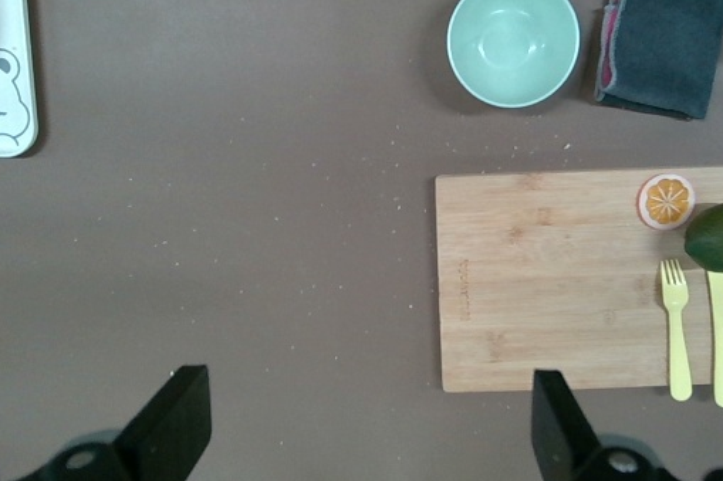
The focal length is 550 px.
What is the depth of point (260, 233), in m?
0.589
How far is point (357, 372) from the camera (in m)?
0.612
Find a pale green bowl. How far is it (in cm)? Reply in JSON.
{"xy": [514, 30], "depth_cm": 53.0}
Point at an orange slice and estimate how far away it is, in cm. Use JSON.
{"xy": [666, 202], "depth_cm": 55.1}
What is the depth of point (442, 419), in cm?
61.9
